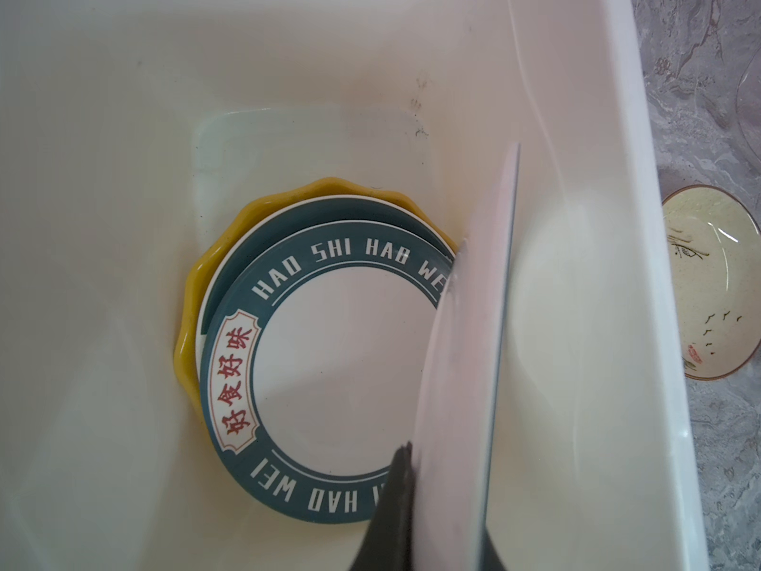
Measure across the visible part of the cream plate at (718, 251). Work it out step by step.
Actual span ≈ 17.4 cm
Edges: (710, 187), (734, 371)
Apparent span = √((734 - 710)² + (371 - 187)²) = 186 px
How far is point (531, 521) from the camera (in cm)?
17.7
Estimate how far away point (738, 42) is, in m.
0.377
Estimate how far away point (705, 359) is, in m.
0.328
